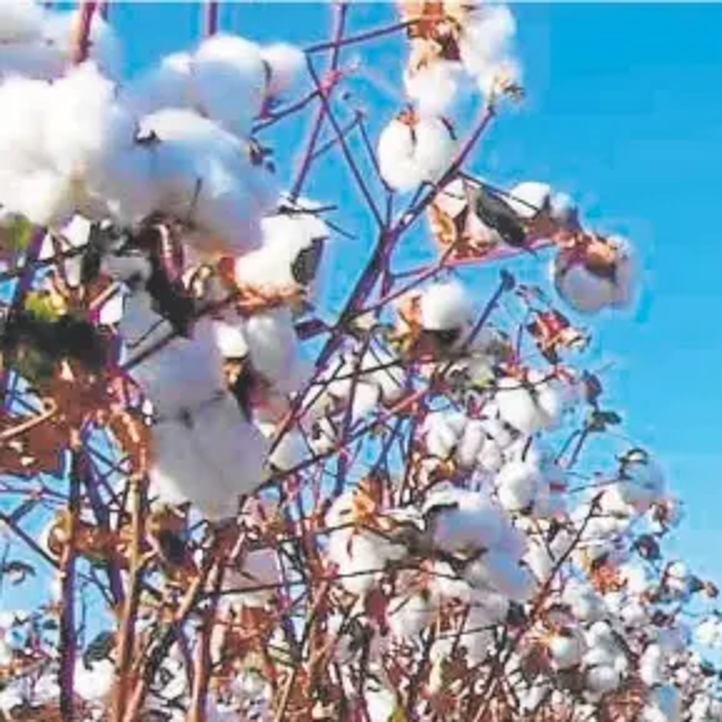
Not the length, the width: how wide is the white cotton boll at pixel (86,121)?
Answer: The width of the white cotton boll at pixel (86,121) is 0.06 m.
what is distance between the white fluff at pixel (415,153) and the cotton plant stem at pixel (68,690)
Answer: The distance of the white fluff at pixel (415,153) from the cotton plant stem at pixel (68,690) is about 0.47 m.
Edge to edge, how wide is the white fluff at pixel (415,153)?
Answer: The true width of the white fluff at pixel (415,153) is 0.06 m.
What distance is the cotton plant stem at pixel (68,690) from the camera at?
Answer: The camera's distance to the cotton plant stem at pixel (68,690) comes out to 2.15 m.
